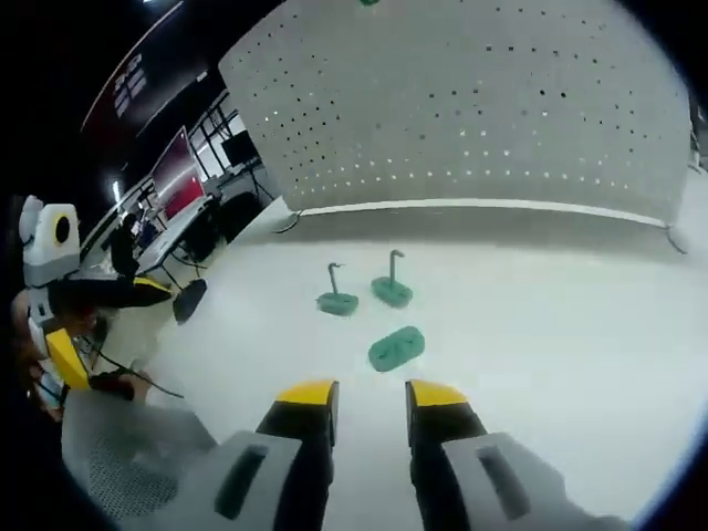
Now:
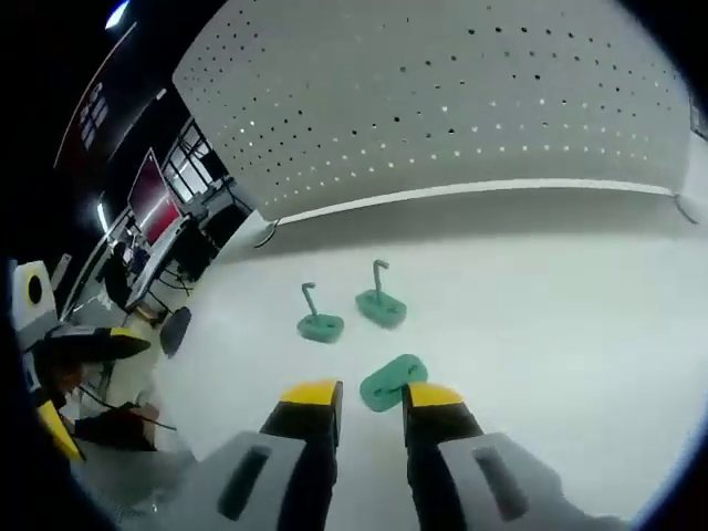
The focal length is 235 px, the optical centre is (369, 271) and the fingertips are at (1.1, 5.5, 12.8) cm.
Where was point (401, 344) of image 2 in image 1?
[407, 322]
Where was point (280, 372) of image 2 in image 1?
[293, 345]
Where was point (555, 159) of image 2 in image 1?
[554, 186]
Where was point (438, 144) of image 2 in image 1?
[453, 162]
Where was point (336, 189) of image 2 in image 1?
[360, 190]
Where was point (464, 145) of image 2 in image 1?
[475, 166]
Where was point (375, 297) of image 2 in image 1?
[388, 282]
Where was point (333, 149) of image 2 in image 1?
[362, 155]
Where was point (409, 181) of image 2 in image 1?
[426, 192]
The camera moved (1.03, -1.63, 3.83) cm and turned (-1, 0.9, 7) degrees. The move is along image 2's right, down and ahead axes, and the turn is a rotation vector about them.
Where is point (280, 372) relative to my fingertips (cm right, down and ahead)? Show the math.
Same point in image 1: (293, 345)
Lens distortion: too large to triangulate
Estimated depth ≈ 18.3 cm
Right of the camera ≈ -7.8 cm
Down from the camera ≈ 8.9 cm
Offset = (right, down, depth) - fingertips = (-7.8, 8.9, 18.3) - (1.1, 5.5, 12.8) = (-8.9, 3.4, 5.5) cm
Between the fingers? no
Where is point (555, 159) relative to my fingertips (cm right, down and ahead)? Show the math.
Same point in image 1: (554, 186)
Lens distortion: too large to triangulate
Estimated depth ≈ 16.8 cm
Right of the camera ≈ 19.9 cm
Down from the camera ≈ -11.9 cm
Offset = (right, down, depth) - fingertips = (19.9, -11.9, 16.8) - (1.1, 5.5, 12.8) = (18.8, -17.4, 4.0) cm
Between the fingers? no
